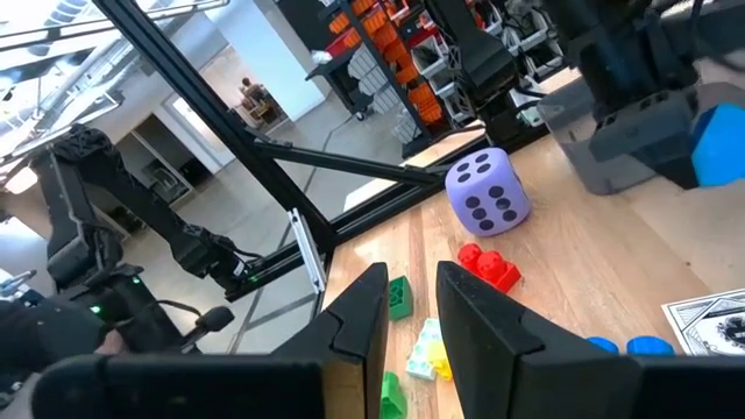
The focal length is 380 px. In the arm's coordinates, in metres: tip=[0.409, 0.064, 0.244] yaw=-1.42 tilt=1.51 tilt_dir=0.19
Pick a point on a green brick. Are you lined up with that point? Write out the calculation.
Green brick: at (399, 296)
Going straight down, the gripper lands: below the picture
Offset right in the picture: about -0.111 m
Offset up in the picture: about 0.277 m
Picture right, in the arm's axes = (cos(yaw), sin(yaw)) = (cos(-1.42), sin(-1.42)) = (0.150, -0.989)
Picture up, in the arm's axes = (-sin(yaw), cos(yaw)) = (0.989, 0.150)
Move = offset right * picture right + offset up * picture up = -0.111 * (0.150, -0.989) + 0.277 * (0.989, 0.150) = (0.257, 0.151) m
Target = tip + move = (0.409, 0.064) + (0.257, 0.151) = (0.666, 0.215) m
Length of the move = sqrt(0.257^2 + 0.151^2) = 0.298 m
Lined up (within 0.02 m)? 0.298 >= 0.02, so no
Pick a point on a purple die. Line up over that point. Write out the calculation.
Purple die: at (489, 191)
Going straight down, the gripper lands: below the picture
Offset right in the picture: about 0.043 m
Offset up in the picture: about 0.305 m
Picture right, in the arm's axes = (cos(yaw), sin(yaw)) = (cos(-1.42), sin(-1.42)) = (0.150, -0.989)
Picture up, in the arm's axes = (-sin(yaw), cos(yaw)) = (0.989, 0.150)
Move = offset right * picture right + offset up * picture up = 0.043 * (0.150, -0.989) + 0.305 * (0.989, 0.150) = (0.308, 0.003) m
Target = tip + move = (0.409, 0.064) + (0.308, 0.003) = (0.717, 0.067) m
Length of the move = sqrt(0.308^2 + 0.003^2) = 0.308 m
Lined up to begin with (within 0.02 m)? 0.308 >= 0.02, so no
